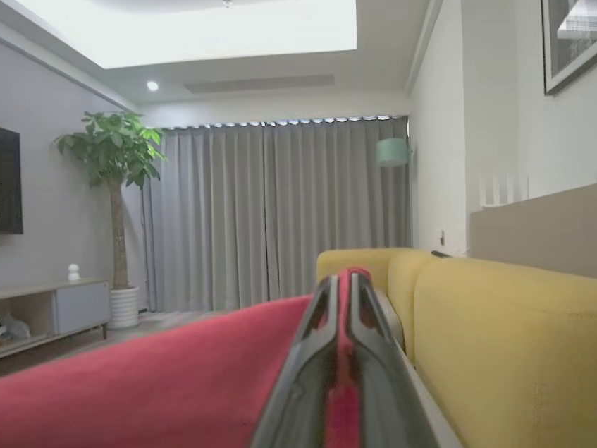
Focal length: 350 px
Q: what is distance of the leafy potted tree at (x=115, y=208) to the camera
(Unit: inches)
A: 132.8
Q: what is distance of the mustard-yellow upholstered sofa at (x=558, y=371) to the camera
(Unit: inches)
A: 17.7
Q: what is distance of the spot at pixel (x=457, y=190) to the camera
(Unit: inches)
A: 73.4
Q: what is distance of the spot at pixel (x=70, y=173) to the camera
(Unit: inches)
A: 124.2
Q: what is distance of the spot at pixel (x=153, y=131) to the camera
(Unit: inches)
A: 134.7
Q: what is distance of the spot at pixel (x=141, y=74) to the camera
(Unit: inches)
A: 139.2
